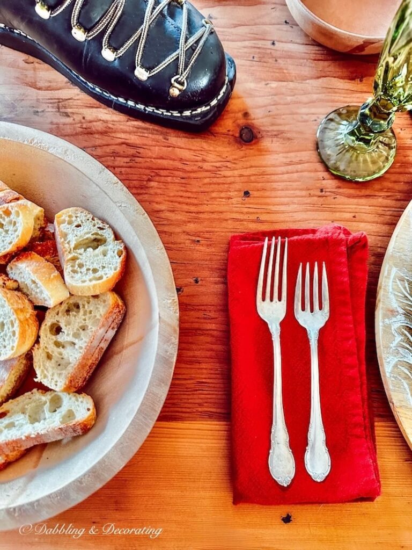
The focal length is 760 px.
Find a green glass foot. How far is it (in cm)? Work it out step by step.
Location: (352, 150)
Edge pixels: (319, 125), (387, 168)
Apparent size = √((387 − 319)² + (168 − 125)²) = 80 px
Physical size ≈ 6.9 cm
Depth = focal length × physical size / apparent size = 760 × 6.9 / 80 = 65.5 cm
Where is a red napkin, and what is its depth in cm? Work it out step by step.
Location: (296, 372)
Edge pixels: (300, 229), (304, 502)
Apparent size = √((304 − 300)² + (502 − 229)²) = 273 px
Physical size ≈ 21.4 cm
Depth = focal length × physical size / apparent size = 760 × 21.4 / 273 = 59.6 cm
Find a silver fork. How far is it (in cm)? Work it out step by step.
Location: (273, 323)
Edge pixels: (273, 237), (284, 485)
Apparent size = √((284 − 273)² + (485 − 237)²) = 248 px
Physical size ≈ 19.1 cm
Depth = focal length × physical size / apparent size = 760 × 19.1 / 248 = 58.5 cm
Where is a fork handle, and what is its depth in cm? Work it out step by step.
Location: (279, 425)
Edge pixels: (275, 327), (284, 486)
Apparent size = √((284 − 275)² + (486 − 327)²) = 159 px
Physical size ≈ 12.1 cm
Depth = focal length × physical size / apparent size = 760 × 12.1 / 159 = 57.8 cm
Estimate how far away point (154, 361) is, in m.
0.55
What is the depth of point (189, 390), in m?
0.61
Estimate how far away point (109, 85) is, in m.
0.63
